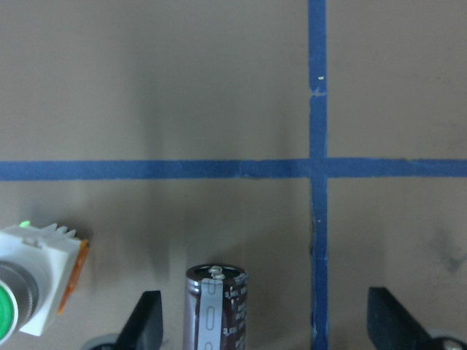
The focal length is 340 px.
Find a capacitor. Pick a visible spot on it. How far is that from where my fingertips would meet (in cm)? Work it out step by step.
Where the fingertips would meet: pixel (261, 297), depth: about 16.0 cm
Capacitor: pixel (216, 305), depth: about 14.9 cm
Ahead = object depth - fingertip depth = 14.9 - 16.0 = -1.1 cm
Right of the fingertips: about -2.1 cm
Down from the fingertips: about 0.0 cm
Total distance = sqrt(ahead^2 + right^2 + down^2) = sqrt((-1.1)^2 + (-2.1)^2 + 0.0^2) = 2.4 cm
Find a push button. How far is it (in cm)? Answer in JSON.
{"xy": [36, 284], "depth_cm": 12.6}
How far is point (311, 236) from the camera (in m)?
0.183
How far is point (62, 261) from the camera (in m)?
0.138
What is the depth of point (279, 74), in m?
0.180
